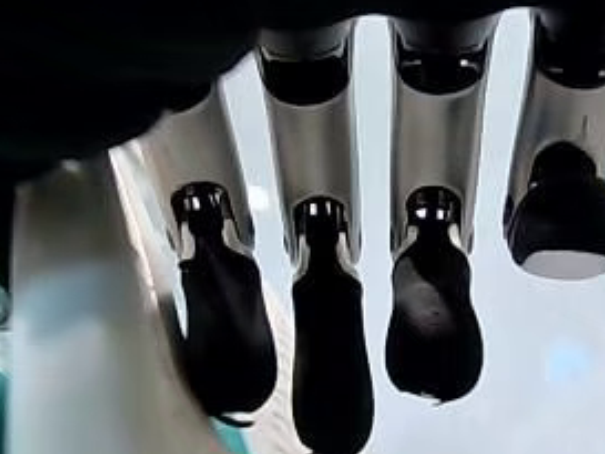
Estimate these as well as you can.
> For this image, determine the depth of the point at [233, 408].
9.1 centimetres
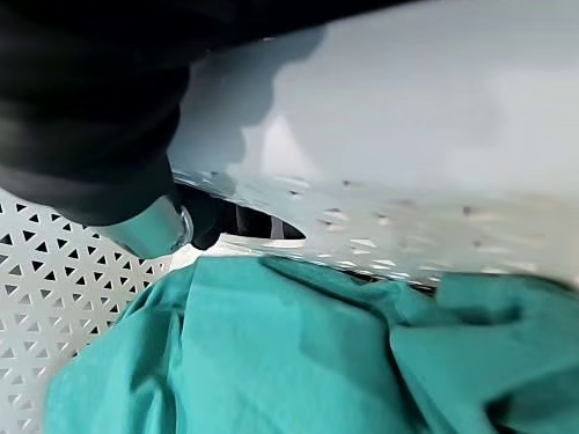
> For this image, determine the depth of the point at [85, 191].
6.3 centimetres
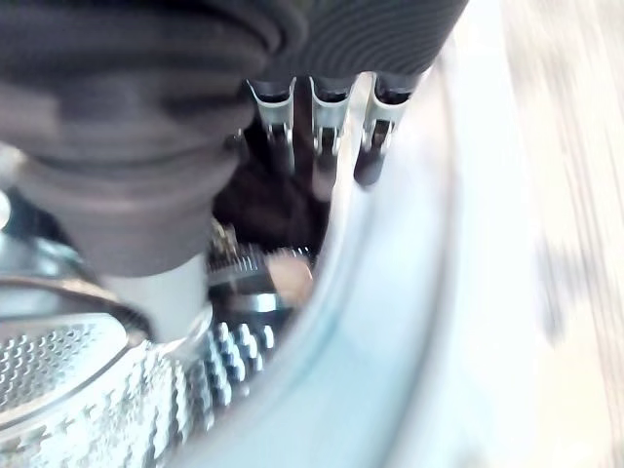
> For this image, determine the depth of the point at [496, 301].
13.5 centimetres
